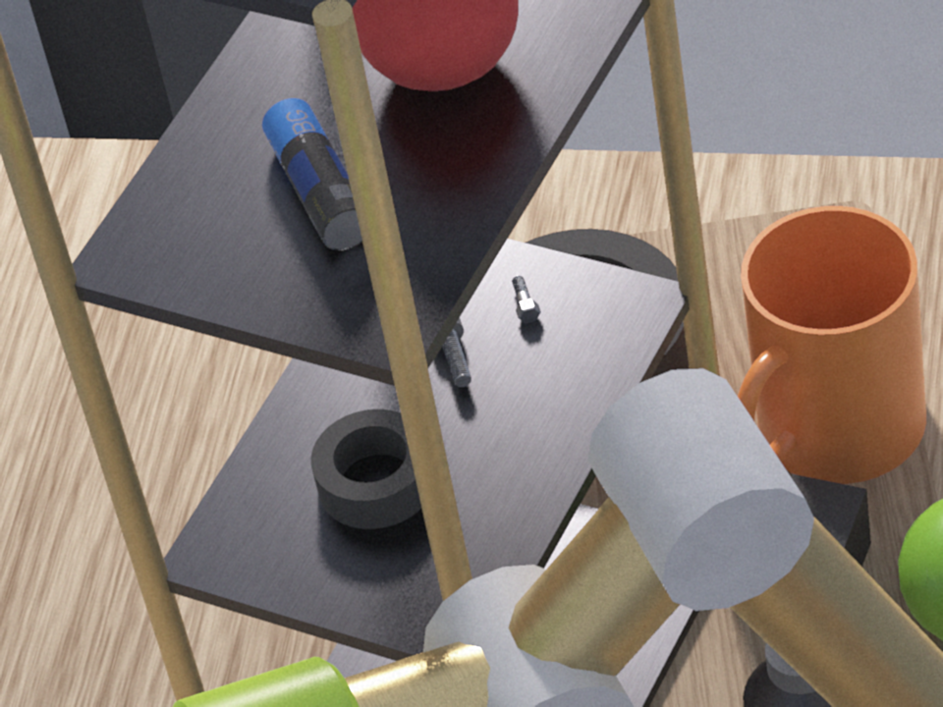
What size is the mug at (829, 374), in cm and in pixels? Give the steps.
True span ≈ 13.6 cm
Edge pixels: (820, 207), (836, 482)
Span in pixels = √((836 − 820)² + (482 − 207)²) = 275 px
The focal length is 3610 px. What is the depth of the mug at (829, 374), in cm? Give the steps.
Depth = focal length × true span / span in pixels = 3610 × 13.6 / 275 = 178.5 cm
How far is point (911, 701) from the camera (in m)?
1.350
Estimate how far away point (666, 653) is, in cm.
170.9
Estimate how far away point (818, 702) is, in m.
1.570
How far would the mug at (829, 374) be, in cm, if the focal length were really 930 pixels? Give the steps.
Depth = focal length × true span / span in pixels = 930 × 13.6 / 275 = 46.0 cm
